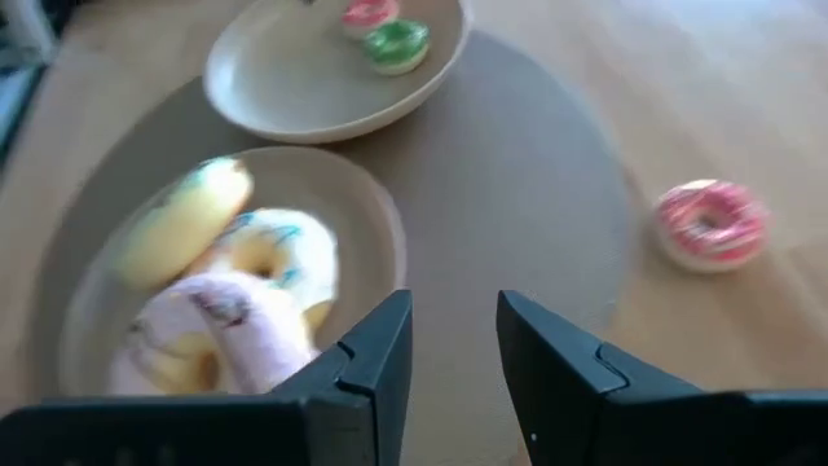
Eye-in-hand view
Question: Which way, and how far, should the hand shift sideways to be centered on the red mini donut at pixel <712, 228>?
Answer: Right by 0.129m

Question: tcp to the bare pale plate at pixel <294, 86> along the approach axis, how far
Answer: Approximately 0.247m

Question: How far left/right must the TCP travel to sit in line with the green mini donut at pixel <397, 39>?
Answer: Left by 0.028m

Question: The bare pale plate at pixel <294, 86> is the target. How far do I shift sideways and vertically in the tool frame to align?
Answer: Left by 0.109m, up by 0.050m

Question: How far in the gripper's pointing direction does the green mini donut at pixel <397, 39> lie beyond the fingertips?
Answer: Approximately 0.239m

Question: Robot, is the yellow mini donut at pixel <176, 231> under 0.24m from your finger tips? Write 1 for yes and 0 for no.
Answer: 1

